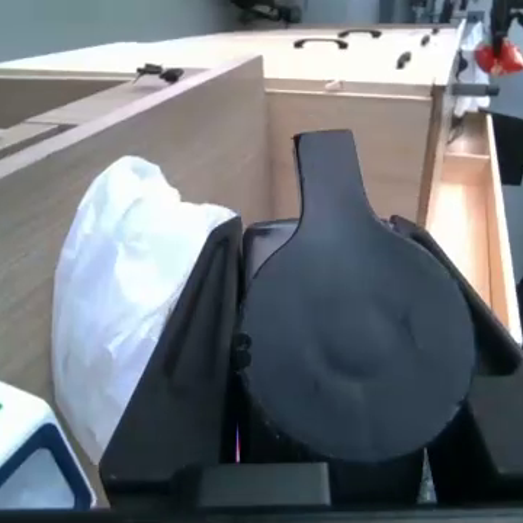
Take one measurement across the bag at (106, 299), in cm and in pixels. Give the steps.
Real size ≈ 19.3 cm
Endpoints: (55, 393), (170, 186)
Size in pixels = sqrt((170 - 55)^2 + (393 - 186)^2) = 237 px
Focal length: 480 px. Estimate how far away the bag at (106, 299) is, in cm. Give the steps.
Distance from the camera = focal length * real size / size in pixels = 480 * 19.3 / 237 = 39.1 cm
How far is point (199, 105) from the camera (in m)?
0.548
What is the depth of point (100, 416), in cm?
39.3
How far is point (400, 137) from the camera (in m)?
0.728
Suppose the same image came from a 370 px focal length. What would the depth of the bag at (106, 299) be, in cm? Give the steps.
Distance from the camera = focal length * real size / size in pixels = 370 * 19.3 / 237 = 30.1 cm
